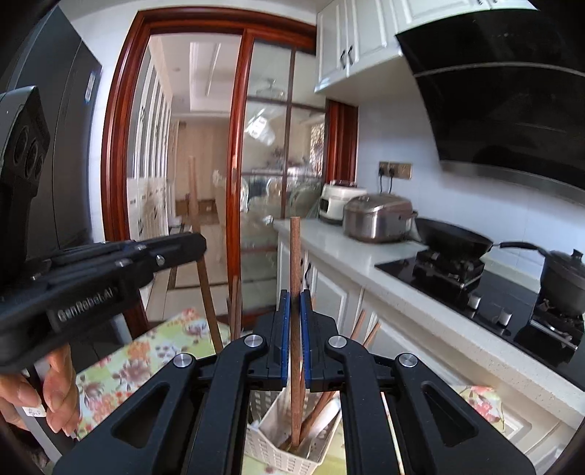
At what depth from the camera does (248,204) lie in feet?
4.608

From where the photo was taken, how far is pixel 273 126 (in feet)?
4.360

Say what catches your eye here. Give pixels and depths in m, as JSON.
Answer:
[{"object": "floral tablecloth", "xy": [146, 351], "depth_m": 0.382}]

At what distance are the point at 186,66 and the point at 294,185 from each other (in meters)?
2.288

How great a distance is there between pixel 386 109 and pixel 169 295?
7.606ft

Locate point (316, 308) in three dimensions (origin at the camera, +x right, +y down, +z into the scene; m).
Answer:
(0.099, 0.300, 0.986)

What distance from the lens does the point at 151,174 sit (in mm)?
2027

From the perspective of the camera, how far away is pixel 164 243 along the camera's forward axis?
0.118 metres

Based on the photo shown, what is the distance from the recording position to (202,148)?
4965 mm

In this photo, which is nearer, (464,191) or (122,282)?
(122,282)

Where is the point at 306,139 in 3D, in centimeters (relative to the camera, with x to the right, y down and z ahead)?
(8.9, -70.5, 145.2)

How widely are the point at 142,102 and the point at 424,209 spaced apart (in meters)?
2.141

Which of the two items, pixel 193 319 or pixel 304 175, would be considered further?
pixel 304 175

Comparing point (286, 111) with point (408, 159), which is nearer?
point (408, 159)

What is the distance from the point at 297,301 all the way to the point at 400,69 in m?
1.090

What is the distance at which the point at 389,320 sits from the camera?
0.582m

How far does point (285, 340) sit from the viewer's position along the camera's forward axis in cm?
8.2

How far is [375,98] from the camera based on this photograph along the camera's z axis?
114.0 cm
